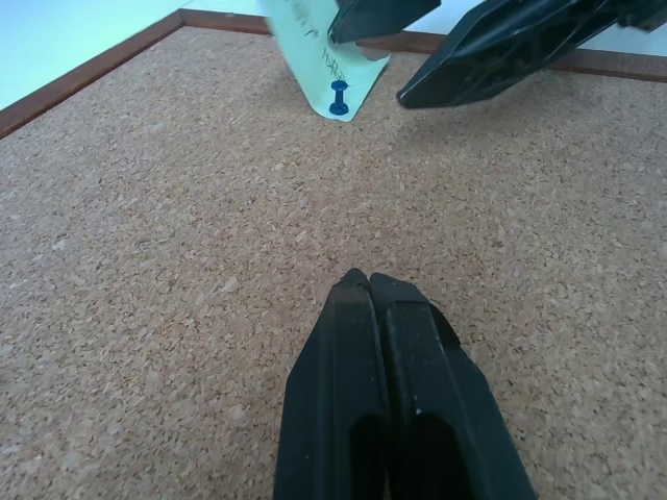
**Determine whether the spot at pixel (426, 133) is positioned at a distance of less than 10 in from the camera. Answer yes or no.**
yes

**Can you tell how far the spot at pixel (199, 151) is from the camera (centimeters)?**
The depth of the spot at pixel (199, 151) is 15.6 cm.

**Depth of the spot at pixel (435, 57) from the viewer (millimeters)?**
The range from the camera to the spot at pixel (435, 57) is 126 mm.

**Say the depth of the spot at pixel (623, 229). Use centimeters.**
The depth of the spot at pixel (623, 229) is 11.5 cm.

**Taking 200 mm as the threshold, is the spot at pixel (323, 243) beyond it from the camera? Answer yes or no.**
no

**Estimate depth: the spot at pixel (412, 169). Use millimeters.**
The spot at pixel (412, 169) appears at a camera distance of 139 mm.

